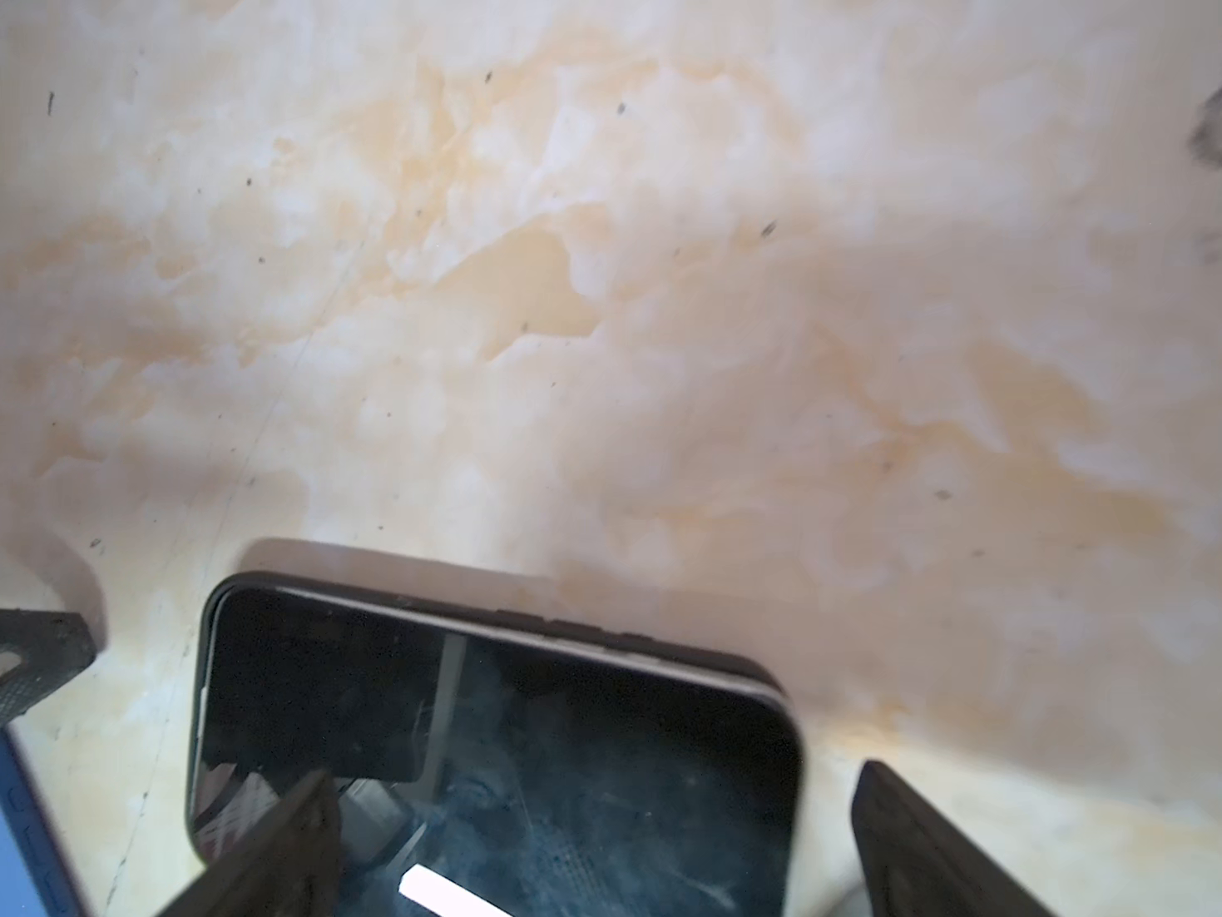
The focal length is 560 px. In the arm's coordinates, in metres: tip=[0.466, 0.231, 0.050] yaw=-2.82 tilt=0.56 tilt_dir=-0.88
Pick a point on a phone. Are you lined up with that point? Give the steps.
Phone: at (565, 767)
Going straight down, the gripper lands at: (615, 734)
Offset right in the image ≈ -0.011 m
Offset up in the image ≈ -0.009 m
Image right, in the arm's axes = (cos(yaw), sin(yaw)) = (cos(-2.82), sin(-2.82)) = (-0.949, -0.316)
Image up, in the arm's axes = (-sin(yaw), cos(yaw)) = (0.316, -0.949)
Move = offset right * image right + offset up * image up = -0.011 * (-0.949, -0.316) + (-0.009) * (0.316, -0.949) = (0.008, 0.012) m
Target = tip + move = (0.466, 0.231) + (0.008, 0.012) = (0.474, 0.243) m
Distance to move = sqrt(0.008^2 + 0.012^2) = 0.014 m
Lined up (within 0.02 m)? 0.014 < 0.02, so yes
